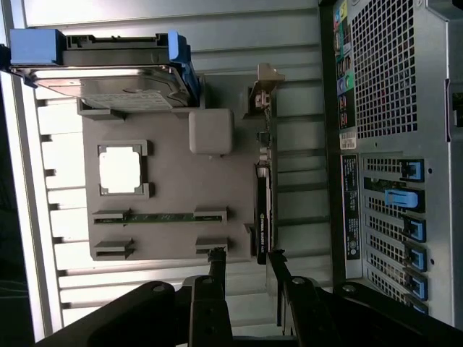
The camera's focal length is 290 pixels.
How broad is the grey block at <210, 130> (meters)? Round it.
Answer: roughly 0.03 meters
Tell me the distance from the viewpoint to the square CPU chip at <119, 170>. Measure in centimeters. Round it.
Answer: Close to 31 centimeters.
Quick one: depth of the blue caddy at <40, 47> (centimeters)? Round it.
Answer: It's roughly 16 centimeters from the lens.
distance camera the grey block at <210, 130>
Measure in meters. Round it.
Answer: 0.18 meters.
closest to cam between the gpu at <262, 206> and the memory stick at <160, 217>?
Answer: The gpu, I think.
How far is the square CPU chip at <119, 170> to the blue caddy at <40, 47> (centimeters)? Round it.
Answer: I'd say 16 centimeters.
